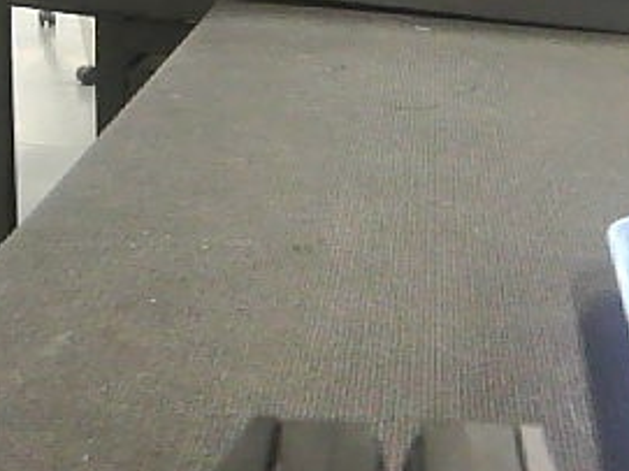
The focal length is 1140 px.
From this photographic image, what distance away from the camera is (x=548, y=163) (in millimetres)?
665

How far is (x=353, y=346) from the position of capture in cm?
44.4

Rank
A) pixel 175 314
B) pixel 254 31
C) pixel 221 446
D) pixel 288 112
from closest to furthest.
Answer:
pixel 221 446, pixel 175 314, pixel 288 112, pixel 254 31

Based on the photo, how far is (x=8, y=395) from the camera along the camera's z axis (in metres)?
0.395

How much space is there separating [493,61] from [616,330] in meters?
0.441

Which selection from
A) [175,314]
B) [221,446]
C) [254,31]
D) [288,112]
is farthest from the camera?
[254,31]

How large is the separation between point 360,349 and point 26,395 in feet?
0.410

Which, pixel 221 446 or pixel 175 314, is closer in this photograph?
pixel 221 446

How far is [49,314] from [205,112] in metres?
0.288

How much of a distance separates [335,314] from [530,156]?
9.79 inches

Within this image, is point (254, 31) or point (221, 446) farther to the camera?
point (254, 31)

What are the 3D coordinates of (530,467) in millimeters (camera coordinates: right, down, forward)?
(19, 21, 102)

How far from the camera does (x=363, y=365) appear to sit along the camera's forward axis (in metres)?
0.432

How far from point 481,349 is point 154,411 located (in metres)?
0.133

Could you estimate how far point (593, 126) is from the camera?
2.420 feet

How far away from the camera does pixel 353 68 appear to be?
32.76 inches

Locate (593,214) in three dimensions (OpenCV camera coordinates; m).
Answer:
(0.144, -0.011, 0.587)

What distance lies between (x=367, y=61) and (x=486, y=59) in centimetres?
9.6

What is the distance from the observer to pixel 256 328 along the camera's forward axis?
0.451 m

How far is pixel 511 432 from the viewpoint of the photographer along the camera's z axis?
108mm

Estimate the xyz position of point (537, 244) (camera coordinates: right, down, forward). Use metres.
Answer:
(0.107, 0.004, 0.545)

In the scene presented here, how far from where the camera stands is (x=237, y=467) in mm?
100
